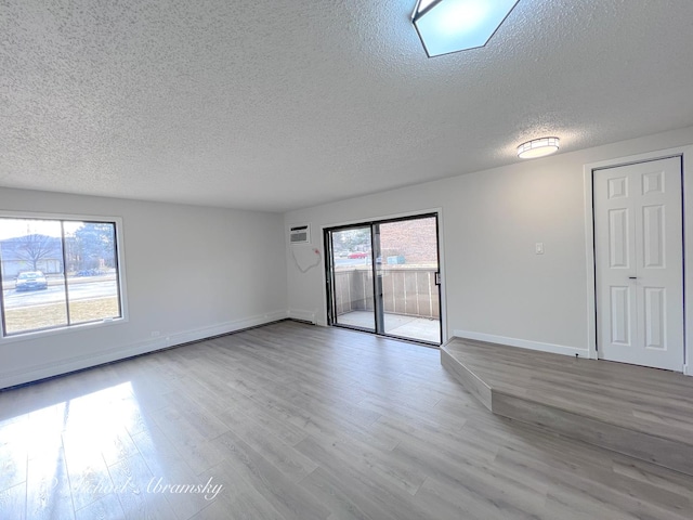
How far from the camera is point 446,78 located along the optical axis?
1611 millimetres

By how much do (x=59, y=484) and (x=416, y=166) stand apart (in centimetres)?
401

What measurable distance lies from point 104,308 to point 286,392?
3190 millimetres

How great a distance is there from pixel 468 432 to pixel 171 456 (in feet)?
7.41

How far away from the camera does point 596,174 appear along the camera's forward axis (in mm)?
2898

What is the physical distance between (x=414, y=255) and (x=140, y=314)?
14.4ft

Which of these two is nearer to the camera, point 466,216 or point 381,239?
point 466,216

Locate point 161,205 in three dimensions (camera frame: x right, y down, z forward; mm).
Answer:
(-3017, -893, 4562)

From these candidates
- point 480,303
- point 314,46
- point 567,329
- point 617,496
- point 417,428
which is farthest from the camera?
point 480,303

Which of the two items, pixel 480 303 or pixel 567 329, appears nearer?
pixel 567 329

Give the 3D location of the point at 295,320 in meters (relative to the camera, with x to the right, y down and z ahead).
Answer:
(-1.14, 1.33, 6.19)

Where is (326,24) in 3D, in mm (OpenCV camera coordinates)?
(-86, -1008, 1195)

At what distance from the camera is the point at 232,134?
2.21 meters

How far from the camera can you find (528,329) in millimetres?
3299

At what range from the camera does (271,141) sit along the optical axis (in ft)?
7.77

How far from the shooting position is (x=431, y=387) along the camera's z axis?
2.92m

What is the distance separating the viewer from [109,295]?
13.6 ft

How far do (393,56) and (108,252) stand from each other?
4728 millimetres

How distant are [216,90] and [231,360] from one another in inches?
137

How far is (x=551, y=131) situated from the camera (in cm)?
243

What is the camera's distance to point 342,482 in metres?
1.78

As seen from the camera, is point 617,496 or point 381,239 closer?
point 617,496

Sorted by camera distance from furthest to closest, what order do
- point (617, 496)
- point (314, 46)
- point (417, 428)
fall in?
point (417, 428)
point (617, 496)
point (314, 46)
